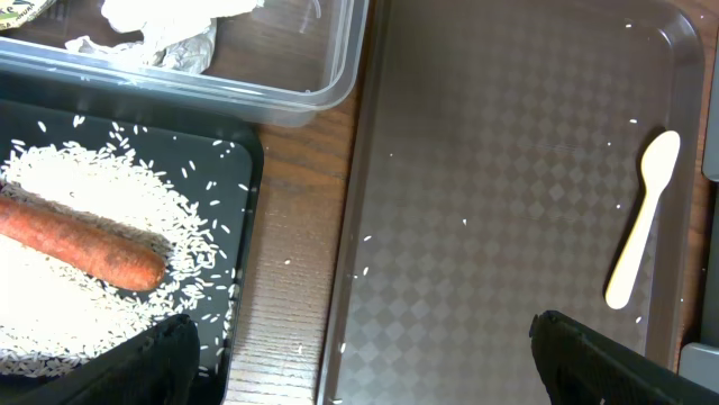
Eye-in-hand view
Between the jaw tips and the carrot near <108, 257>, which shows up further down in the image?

the jaw tips

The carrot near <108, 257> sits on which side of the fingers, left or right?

left

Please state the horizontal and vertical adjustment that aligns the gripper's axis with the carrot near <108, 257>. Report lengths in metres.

left: 0.148 m / down: 0.049 m

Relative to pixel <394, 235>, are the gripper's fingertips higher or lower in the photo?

lower

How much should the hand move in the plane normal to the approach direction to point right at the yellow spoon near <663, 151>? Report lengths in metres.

right: 0.264 m / down: 0.026 m

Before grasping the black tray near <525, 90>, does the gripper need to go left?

no

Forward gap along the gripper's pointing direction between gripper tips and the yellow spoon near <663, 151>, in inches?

approximately 9.2 in

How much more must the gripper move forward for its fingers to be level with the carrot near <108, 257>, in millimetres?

approximately 105 mm

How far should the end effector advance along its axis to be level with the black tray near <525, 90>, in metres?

approximately 0.239 m

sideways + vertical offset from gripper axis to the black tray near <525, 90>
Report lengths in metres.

right: 0.134 m / up: 0.024 m

